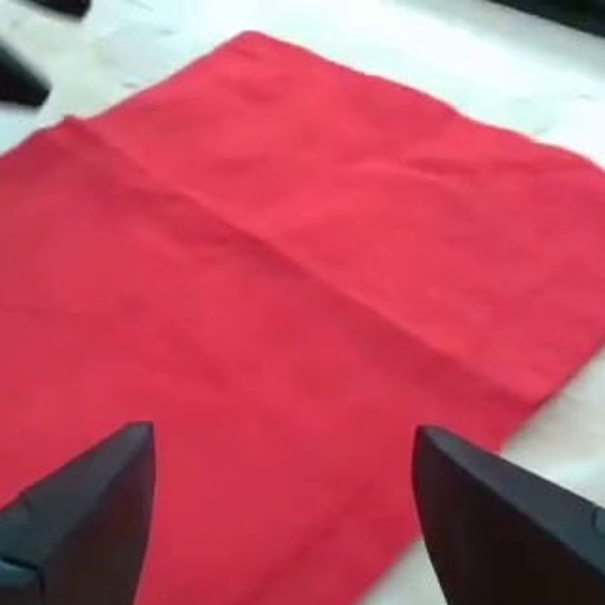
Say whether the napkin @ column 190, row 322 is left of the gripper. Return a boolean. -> True
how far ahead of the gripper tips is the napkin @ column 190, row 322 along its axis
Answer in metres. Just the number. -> 0.095
